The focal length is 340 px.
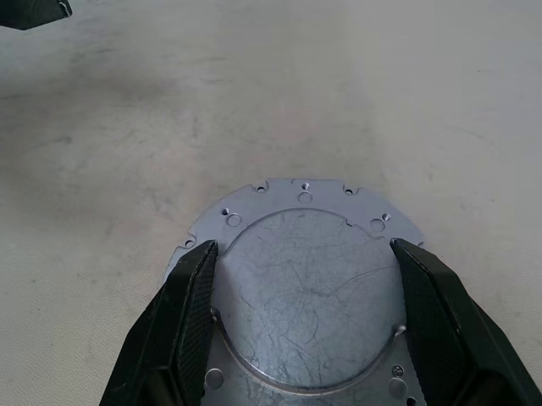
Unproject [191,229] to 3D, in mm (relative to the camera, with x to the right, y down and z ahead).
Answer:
(-25, 9, 114)

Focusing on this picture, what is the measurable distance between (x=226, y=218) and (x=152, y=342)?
0.053m

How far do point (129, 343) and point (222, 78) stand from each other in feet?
0.509

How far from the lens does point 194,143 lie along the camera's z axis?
16.2cm

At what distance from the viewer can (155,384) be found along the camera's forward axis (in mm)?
62

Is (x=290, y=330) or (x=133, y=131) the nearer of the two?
(x=290, y=330)

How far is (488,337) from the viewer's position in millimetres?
66

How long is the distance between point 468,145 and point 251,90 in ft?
0.363

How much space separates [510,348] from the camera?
0.214 feet

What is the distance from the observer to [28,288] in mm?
123

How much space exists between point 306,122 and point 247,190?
0.064 meters

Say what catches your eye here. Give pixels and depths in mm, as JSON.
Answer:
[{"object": "grey lid", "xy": [306, 288], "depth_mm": 97}]

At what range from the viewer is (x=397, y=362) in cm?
8.8

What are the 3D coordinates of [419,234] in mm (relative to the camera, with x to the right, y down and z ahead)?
(50, 11, 110)

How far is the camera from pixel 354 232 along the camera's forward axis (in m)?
0.107

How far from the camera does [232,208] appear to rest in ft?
0.381

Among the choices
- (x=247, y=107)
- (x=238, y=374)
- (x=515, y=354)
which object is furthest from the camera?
(x=247, y=107)

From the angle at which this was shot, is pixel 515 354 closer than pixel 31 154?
Yes
